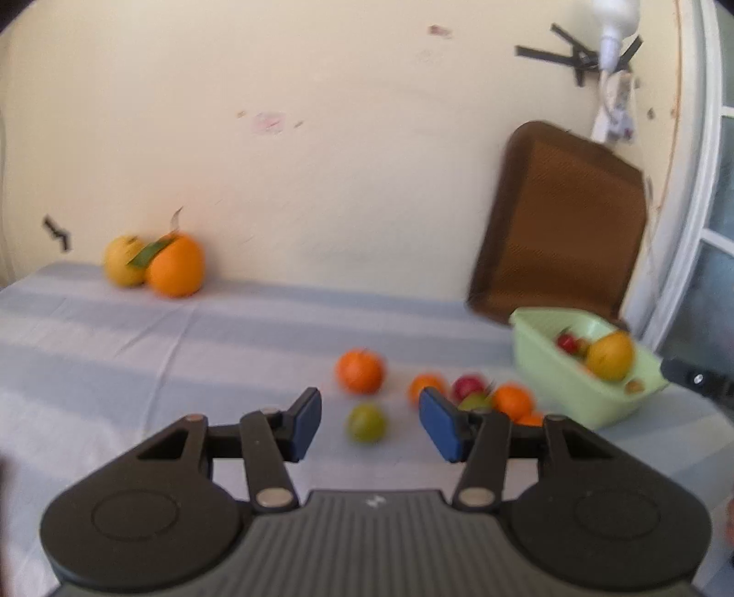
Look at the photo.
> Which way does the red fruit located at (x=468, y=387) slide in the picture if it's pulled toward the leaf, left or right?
Left
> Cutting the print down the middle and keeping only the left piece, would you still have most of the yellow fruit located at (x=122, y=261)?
Yes
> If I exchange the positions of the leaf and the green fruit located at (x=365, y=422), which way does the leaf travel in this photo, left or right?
Right
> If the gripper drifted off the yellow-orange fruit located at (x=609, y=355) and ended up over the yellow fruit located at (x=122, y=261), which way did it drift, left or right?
Left
